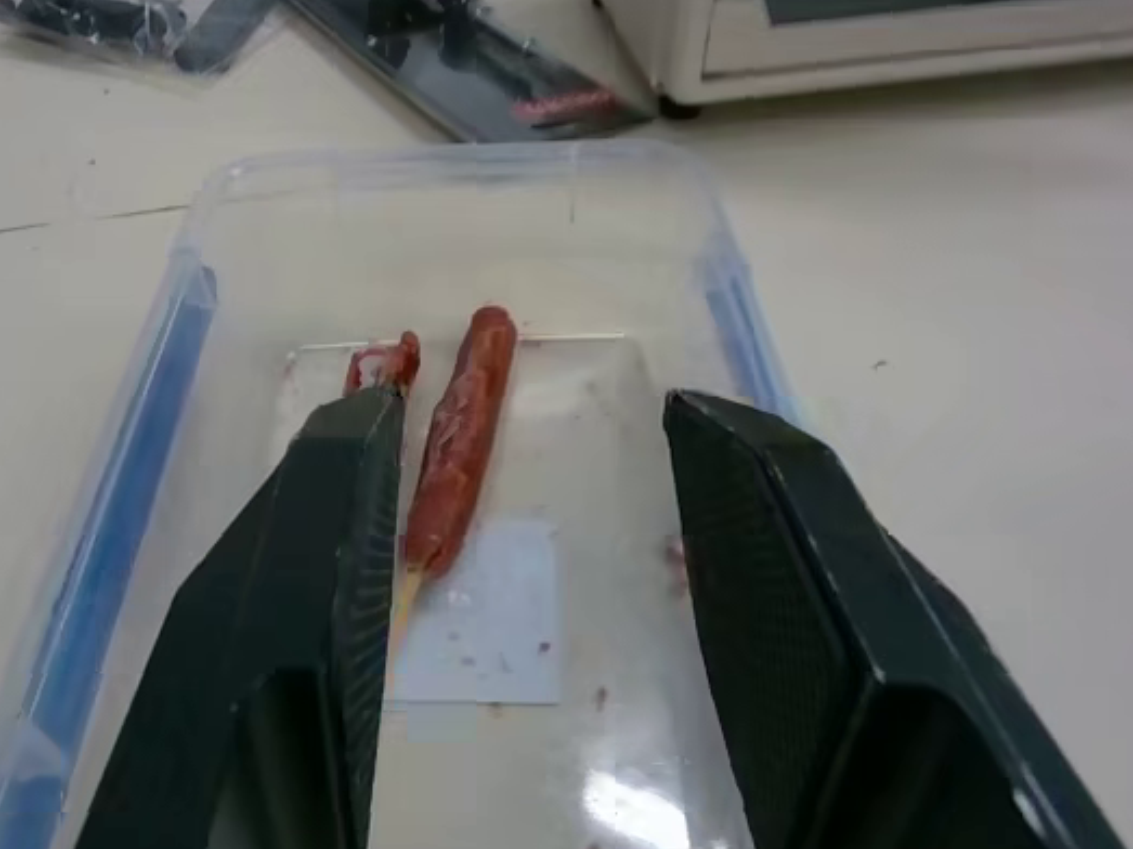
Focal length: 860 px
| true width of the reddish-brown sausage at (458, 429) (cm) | 1.8 |
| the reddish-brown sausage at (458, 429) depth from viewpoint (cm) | 22.4 |
